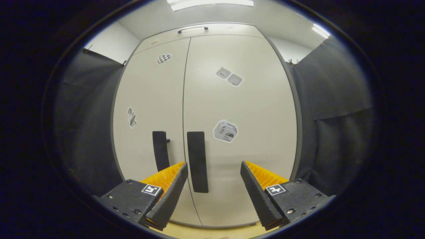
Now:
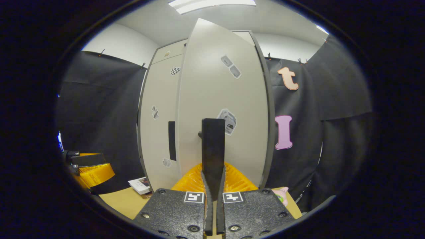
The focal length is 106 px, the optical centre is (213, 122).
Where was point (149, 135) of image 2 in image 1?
[126, 150]
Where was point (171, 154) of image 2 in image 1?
hidden
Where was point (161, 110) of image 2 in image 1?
[140, 112]
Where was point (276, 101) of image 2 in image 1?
hidden
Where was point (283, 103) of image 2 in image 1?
hidden
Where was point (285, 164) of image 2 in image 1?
hidden
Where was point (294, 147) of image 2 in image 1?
hidden
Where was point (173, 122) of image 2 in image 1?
[160, 132]
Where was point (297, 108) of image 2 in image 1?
hidden
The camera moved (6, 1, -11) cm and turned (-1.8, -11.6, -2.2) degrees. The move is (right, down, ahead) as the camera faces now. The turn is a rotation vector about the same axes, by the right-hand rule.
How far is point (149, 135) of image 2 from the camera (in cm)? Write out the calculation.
Same point in image 1: (126, 150)
Lens distortion: too large to triangulate
Estimated depth ≈ 37.8 cm
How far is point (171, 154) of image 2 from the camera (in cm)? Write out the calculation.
Same point in image 1: hidden, so can't triangulate
Estimated depth ≈ 31.5 cm
